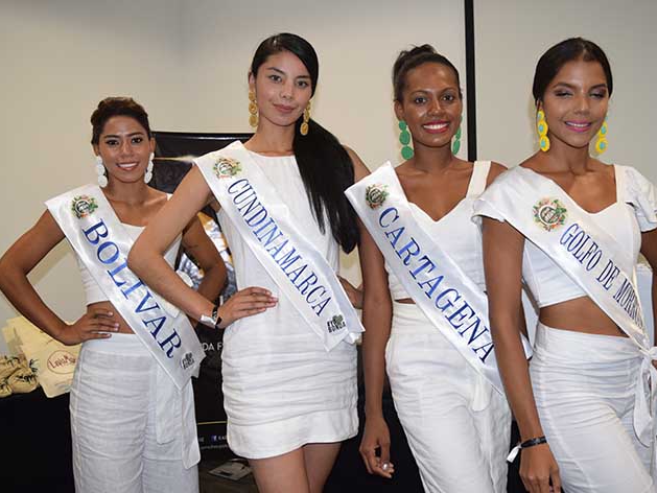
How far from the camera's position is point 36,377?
2721 mm

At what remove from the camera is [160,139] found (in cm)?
293

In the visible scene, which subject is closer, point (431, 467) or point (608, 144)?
point (431, 467)

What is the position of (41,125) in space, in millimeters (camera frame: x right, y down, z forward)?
(-1348, -566, 3391)

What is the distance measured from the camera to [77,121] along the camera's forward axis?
355 cm

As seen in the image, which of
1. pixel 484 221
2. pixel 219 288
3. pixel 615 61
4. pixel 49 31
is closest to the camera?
pixel 484 221

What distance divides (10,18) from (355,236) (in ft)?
7.67

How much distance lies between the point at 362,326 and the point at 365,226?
25cm

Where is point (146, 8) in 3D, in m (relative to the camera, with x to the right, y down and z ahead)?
(-1.00, -1.31, 3.98)

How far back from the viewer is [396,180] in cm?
174

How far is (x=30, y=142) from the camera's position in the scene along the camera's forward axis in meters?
3.35

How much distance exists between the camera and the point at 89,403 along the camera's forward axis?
196cm

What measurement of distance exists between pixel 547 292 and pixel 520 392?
224 millimetres

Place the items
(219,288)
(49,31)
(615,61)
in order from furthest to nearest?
1. (49,31)
2. (615,61)
3. (219,288)

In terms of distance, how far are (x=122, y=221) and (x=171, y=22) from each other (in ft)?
7.80

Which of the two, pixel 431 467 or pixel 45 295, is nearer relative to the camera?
pixel 431 467

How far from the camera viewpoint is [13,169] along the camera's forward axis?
3.28 metres

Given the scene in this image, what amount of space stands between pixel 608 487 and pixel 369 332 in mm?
624

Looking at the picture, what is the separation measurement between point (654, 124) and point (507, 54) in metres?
0.66

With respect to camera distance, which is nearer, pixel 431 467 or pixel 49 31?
pixel 431 467

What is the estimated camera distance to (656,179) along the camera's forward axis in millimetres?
2753

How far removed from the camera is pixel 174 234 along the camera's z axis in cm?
175

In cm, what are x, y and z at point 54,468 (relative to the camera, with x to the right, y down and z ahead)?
(-105, 85, 278)
